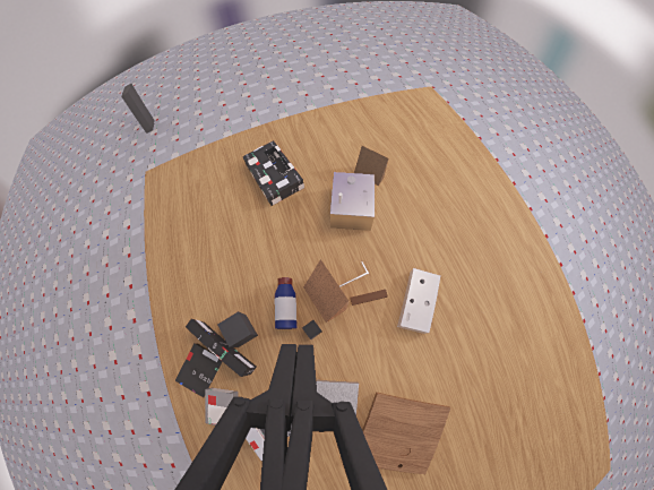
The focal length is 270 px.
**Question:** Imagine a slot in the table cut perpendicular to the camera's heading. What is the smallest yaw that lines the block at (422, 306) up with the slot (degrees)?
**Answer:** approx. 72 degrees

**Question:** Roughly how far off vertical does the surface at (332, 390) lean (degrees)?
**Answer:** approx. 90 degrees

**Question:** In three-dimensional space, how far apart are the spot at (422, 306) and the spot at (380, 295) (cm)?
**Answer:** approx. 9 cm

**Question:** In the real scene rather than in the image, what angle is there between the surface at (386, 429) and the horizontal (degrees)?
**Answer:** approx. 0 degrees

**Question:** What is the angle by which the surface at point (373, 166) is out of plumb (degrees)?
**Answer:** approx. 20 degrees

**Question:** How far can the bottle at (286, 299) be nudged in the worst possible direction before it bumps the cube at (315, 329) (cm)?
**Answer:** approx. 1 cm

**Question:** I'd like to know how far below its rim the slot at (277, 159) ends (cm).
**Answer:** approx. 2 cm

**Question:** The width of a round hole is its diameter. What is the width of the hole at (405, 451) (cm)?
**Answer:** approx. 2 cm

